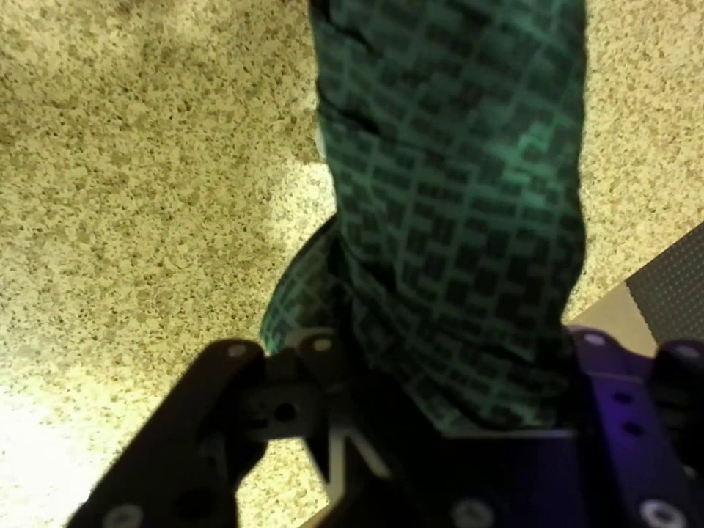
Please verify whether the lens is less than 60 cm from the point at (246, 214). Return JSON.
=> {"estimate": true}
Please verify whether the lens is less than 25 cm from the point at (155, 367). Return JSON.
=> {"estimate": false}
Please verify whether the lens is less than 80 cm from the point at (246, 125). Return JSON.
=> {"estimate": true}
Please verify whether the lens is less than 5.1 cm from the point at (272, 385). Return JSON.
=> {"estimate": false}
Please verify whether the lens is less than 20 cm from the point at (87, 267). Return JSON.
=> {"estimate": false}
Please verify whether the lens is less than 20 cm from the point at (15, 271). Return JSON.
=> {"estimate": false}
